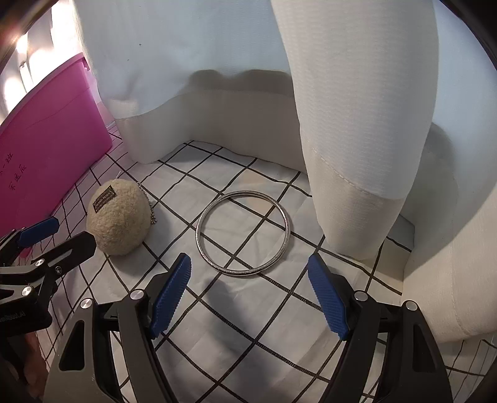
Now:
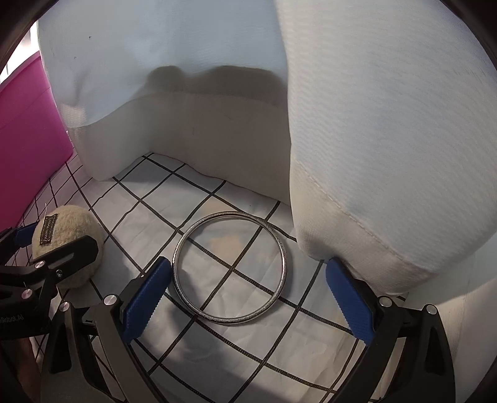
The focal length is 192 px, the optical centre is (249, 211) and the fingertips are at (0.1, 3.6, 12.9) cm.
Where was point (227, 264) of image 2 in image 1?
[260, 214]
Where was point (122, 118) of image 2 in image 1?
[169, 110]
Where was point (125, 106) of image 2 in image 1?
[172, 100]
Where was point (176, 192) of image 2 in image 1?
[217, 167]
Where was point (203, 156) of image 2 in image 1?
[238, 140]
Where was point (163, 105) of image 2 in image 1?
[203, 100]
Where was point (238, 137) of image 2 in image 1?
[263, 124]
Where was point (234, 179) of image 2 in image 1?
[264, 156]
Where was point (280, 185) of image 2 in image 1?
[299, 160]
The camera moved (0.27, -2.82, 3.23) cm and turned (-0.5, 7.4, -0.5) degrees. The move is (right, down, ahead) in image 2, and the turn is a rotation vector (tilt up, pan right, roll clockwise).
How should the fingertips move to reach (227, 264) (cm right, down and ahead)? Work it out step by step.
In image 1: (260, 214)
Lens distortion: small
With the camera's turn undone = (260, 214) rotated by (0.5, -7.4, 0.5) degrees = (235, 212)
Disparity in y = 212 − 264 = -52 px
Pixels from centre = 212 − 211 = 1 px
Depth = (focal length × move down − pixels from centre × move ahead) ÷ disparity = (192 × (-2.82) − 1 × 3.23) ÷ (-52) = (-541.44 − 3.23) ÷ (-52) = -544.67 ÷ (-52) = 10.5 cm
Right of the camera = (x − centre x) × depth ÷ focal length = (227 − 249) × 10.5 ÷ 192 = -1.2 cm
Down from the camera = (y − centre y) × depth ÷ focal length = (264 − 211) × 10.5 ÷ 192 = 2.9 cm
Offset = (right, down, depth) − fingertips = (-1.2, 2.9, 10.5) − (0.1, 3.6, 12.9) = (-1.3, -0.7, -2.4) cm
Between the fingers? maybe
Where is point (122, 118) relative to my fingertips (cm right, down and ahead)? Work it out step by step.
In image 1: (169, 110)
Lens distortion: too large to triangulate
Depth by eye ≈ 11.8 cm
Right of the camera ≈ -10.4 cm
Down from the camera ≈ -7.6 cm
Offset = (right, down, depth) − fingertips = (-10.4, -7.6, 11.8) − (0.1, 3.6, 12.9) = (-10.5, -11.2, -1.1) cm
Between the fingers? no
